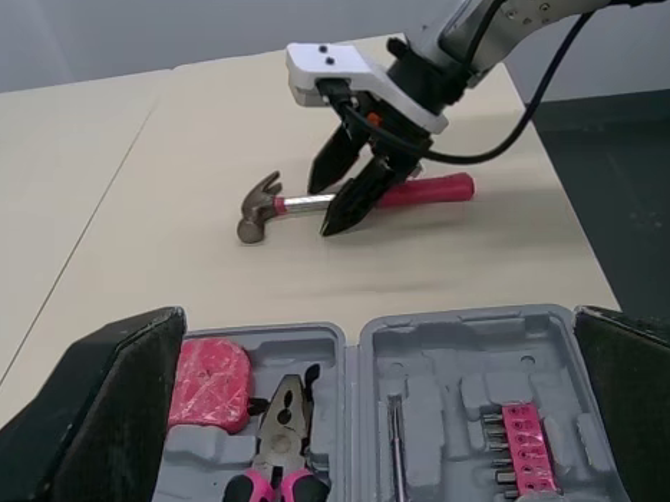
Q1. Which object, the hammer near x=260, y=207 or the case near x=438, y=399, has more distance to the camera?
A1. the hammer

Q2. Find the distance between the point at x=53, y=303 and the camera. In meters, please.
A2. around 0.420 meters

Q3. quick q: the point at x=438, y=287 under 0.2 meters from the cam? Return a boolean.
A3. false

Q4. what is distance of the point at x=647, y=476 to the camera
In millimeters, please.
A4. around 77 millimeters

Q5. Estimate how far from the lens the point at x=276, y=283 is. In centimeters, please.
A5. around 38.8 centimeters

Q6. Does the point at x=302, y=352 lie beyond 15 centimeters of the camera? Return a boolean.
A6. true

